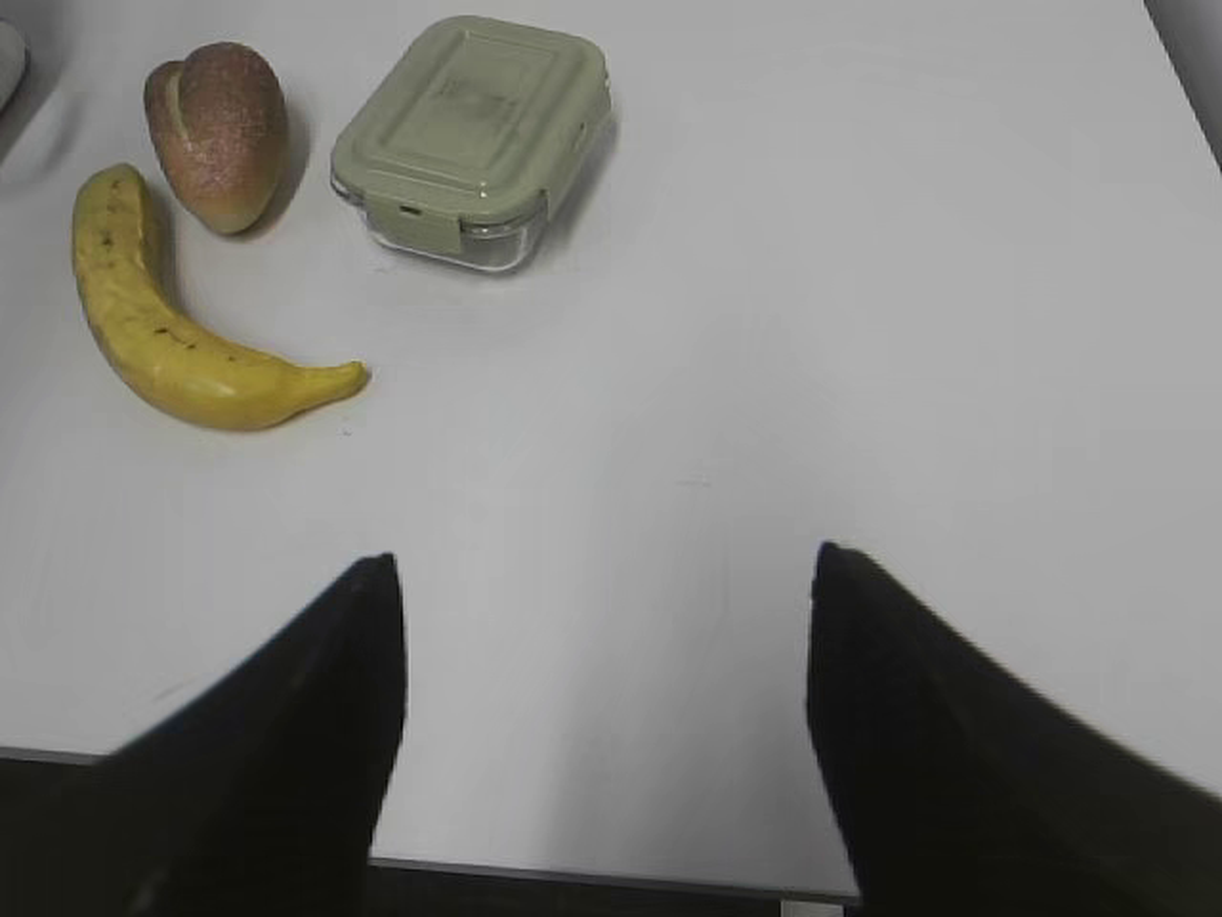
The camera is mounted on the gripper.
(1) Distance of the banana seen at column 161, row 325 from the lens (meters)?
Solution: 0.391 meters
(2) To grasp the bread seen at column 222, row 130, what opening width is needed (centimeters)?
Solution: 6.3 centimeters
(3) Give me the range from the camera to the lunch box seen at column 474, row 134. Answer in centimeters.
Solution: 43.1 centimeters
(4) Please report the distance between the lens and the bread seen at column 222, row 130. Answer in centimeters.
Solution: 44.1 centimeters
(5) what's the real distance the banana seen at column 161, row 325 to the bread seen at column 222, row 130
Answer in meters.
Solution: 0.109 meters
